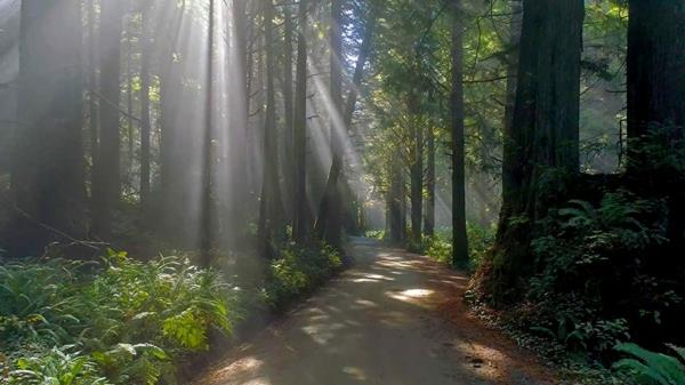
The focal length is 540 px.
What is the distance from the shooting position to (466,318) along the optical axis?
9.00 meters

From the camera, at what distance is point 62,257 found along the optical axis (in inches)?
307

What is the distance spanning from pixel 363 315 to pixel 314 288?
423 centimetres

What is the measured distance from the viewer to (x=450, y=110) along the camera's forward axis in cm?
2016

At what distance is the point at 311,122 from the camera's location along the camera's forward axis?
3603 cm

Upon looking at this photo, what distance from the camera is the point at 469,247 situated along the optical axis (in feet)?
71.5

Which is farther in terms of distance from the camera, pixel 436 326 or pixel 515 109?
pixel 515 109

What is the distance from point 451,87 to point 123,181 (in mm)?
14229

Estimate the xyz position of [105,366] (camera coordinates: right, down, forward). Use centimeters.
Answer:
(-226, 166, 516)

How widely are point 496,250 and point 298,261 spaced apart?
6.53 metres

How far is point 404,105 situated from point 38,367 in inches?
1033

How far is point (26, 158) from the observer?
8.48 metres

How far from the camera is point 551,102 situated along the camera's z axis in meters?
9.01

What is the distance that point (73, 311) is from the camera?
19.1 feet

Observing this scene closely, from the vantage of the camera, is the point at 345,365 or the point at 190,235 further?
the point at 190,235

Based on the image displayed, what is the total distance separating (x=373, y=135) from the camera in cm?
3478

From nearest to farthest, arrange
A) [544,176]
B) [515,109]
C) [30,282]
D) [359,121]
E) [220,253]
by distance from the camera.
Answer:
[30,282], [544,176], [515,109], [220,253], [359,121]

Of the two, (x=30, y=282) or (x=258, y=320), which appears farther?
(x=258, y=320)

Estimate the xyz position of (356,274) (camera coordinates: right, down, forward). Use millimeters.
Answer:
(454, 2613, 17172)

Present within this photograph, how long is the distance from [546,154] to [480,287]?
2643 mm

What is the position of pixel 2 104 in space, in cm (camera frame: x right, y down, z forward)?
(-1510, -391, 2402)

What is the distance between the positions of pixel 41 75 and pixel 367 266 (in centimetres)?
1364

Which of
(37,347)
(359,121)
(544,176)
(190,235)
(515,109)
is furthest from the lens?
(359,121)
